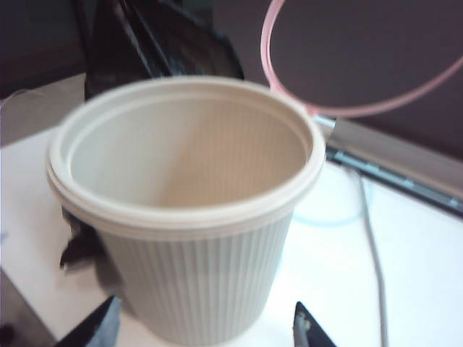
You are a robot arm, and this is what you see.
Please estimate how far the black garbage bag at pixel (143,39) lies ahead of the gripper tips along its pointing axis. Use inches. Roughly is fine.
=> approx. 16in
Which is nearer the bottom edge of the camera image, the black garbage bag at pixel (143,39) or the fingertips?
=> the fingertips
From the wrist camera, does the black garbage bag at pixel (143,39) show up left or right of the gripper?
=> left
